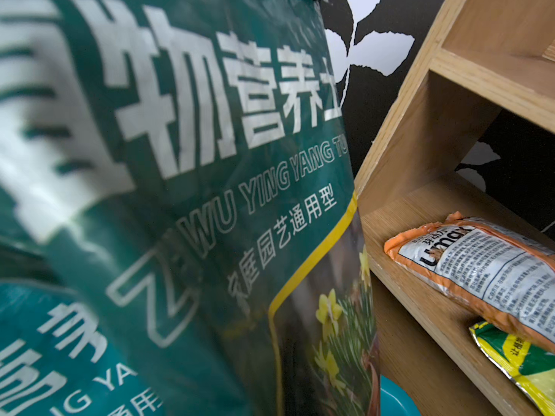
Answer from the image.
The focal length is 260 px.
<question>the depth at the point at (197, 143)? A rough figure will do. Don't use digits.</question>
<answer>six centimetres</answer>
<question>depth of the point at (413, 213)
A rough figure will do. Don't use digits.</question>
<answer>twenty-nine centimetres</answer>
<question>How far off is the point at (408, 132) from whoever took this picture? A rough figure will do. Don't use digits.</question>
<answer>twenty centimetres</answer>
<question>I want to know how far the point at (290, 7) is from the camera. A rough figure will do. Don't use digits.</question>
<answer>ten centimetres</answer>
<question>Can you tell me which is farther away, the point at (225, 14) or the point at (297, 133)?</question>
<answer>the point at (297, 133)</answer>
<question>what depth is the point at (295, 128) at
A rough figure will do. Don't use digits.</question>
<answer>ten centimetres</answer>
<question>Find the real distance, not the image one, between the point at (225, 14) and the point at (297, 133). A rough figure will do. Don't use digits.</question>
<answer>four centimetres</answer>
